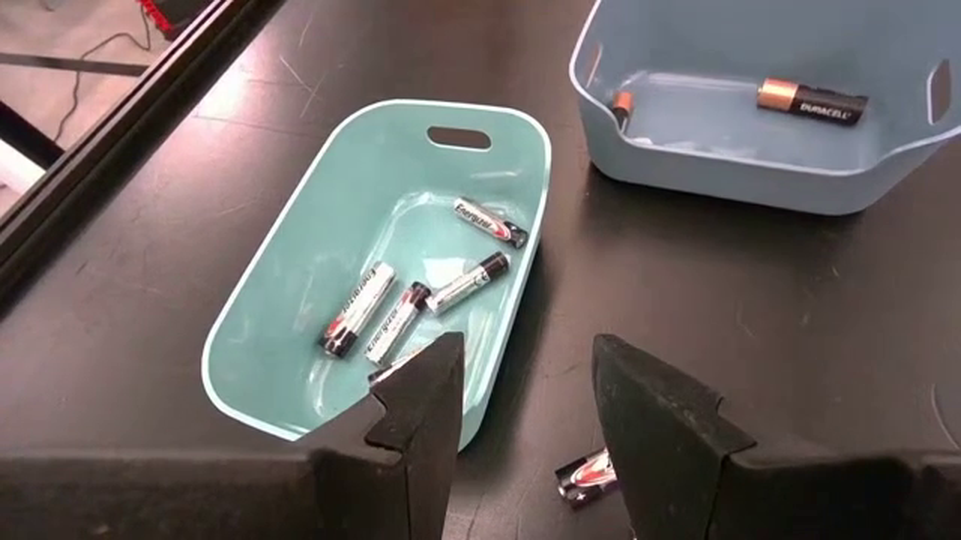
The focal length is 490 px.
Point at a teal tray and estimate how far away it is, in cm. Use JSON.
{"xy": [368, 210], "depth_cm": 24.6}
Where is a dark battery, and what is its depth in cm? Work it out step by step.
Position in the image: (586, 477)
Edges: (577, 459), (596, 498)
Size in the image = √((596 - 577)² + (498 - 459)²) = 43 px
True size ≈ 1.5 cm
Distance = focal length · true size / size in the image = 490 · 1.5 / 43 = 17.1 cm
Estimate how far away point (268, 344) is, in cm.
20.0
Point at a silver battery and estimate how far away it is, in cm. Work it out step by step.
Position in the image: (485, 272)
Edges: (429, 308), (507, 258)
Size in the image = √((507 - 429)² + (308 - 258)²) = 93 px
True size ≈ 4.3 cm
Distance = focal length · true size / size in the image = 490 · 4.3 / 93 = 22.7 cm
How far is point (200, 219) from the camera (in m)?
0.297
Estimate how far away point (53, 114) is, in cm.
220.1
